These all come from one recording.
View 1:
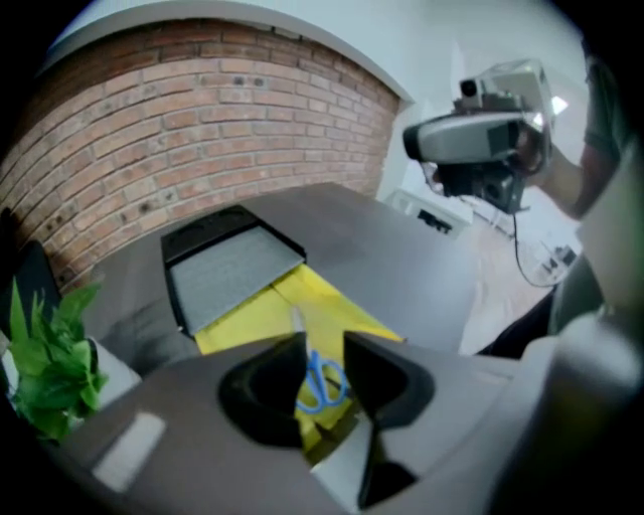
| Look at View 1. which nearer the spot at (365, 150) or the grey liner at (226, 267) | the grey liner at (226, 267) |
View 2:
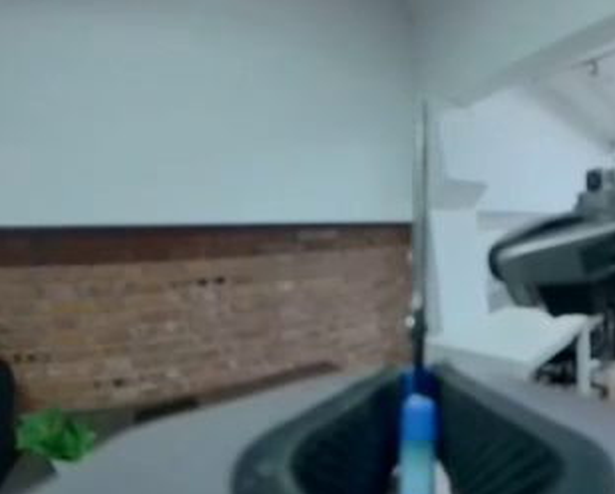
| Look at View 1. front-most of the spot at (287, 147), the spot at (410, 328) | the spot at (410, 328) |
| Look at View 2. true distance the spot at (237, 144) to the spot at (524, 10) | 55.5in |
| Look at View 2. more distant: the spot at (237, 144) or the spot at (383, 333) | the spot at (383, 333) |
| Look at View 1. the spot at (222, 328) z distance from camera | 7.4in |
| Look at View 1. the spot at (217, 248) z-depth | 9.2in |
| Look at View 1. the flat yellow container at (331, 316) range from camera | 9.0in |
